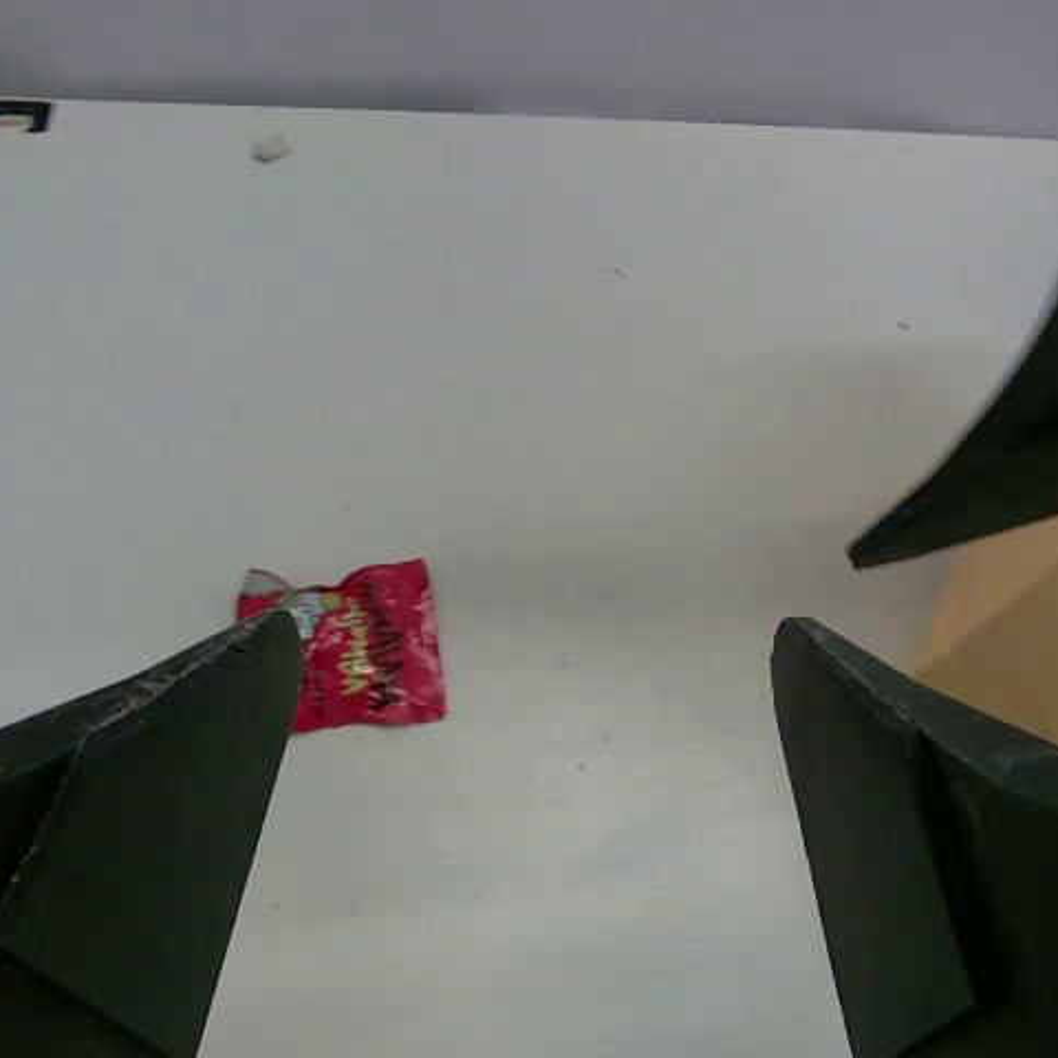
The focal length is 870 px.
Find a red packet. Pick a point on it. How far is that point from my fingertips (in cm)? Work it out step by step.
Where the fingertips would meet: pixel (532, 635), depth ≈ 14.9 cm
Red packet: pixel (366, 627), depth ≈ 44.3 cm
Forward = object depth − fingertip depth = 44.3 − 14.9 = 29.4 cm
Right of the fingertips ≈ -9.5 cm
Down from the fingertips ≈ 2.9 cm
Total distance = √(forward² + right² + down²) = √(29.4² + (-9.5)² + 2.9²) = 31.0 cm
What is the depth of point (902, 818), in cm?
9.2
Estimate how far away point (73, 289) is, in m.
0.538
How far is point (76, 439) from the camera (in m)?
0.487
